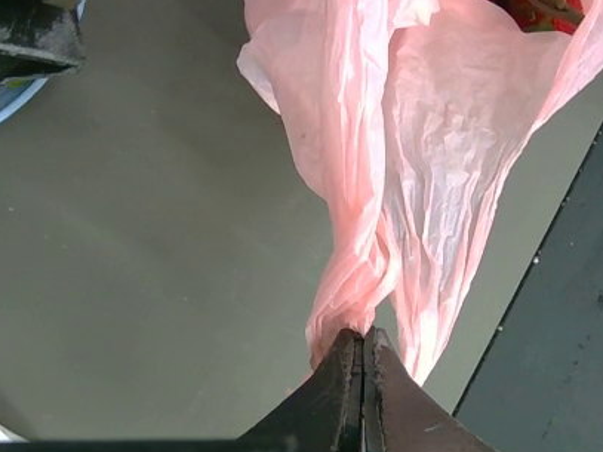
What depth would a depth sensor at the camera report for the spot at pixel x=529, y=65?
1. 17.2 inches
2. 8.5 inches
2
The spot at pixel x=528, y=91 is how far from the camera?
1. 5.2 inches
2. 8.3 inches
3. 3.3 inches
2
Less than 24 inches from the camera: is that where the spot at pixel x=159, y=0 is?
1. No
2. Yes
2
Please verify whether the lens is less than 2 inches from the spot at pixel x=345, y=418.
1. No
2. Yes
1
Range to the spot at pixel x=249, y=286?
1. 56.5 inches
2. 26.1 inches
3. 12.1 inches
3
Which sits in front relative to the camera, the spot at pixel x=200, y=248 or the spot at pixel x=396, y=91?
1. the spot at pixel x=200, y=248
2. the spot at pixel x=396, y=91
2
